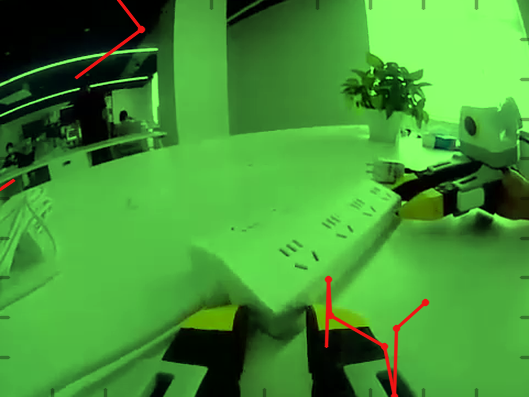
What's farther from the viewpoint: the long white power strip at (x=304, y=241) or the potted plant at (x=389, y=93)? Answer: the potted plant
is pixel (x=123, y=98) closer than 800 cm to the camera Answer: yes
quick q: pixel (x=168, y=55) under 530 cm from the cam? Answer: yes
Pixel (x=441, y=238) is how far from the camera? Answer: 18 cm
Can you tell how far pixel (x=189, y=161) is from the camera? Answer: 55 cm
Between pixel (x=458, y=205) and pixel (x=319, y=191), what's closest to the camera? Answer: pixel (x=458, y=205)
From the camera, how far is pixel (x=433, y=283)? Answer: 13 cm
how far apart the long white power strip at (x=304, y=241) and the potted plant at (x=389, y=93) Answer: 81 cm
